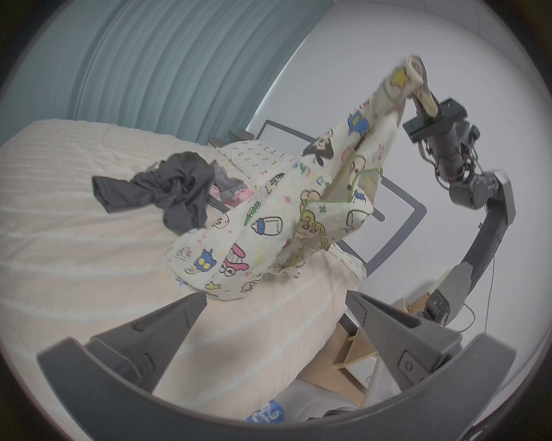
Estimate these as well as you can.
Q: I'm wondering how far pixel (329, 147) is from pixel (155, 183). Answer in centimetres. No need to be exact.
A: 44 centimeters
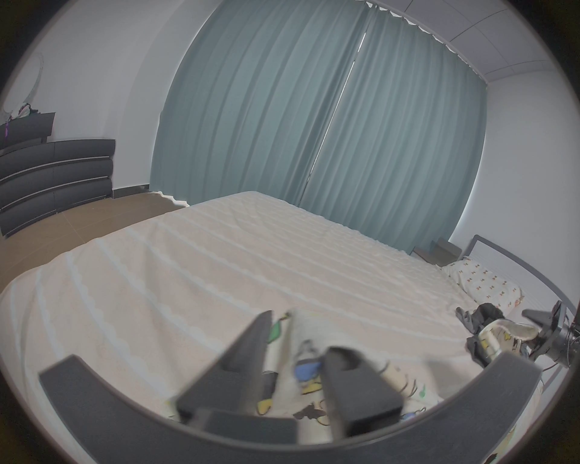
Q: I'm wondering how far pixel (361, 301) is from pixel (415, 268). Answer in centimetres. No need to be exact.
A: 71 centimeters
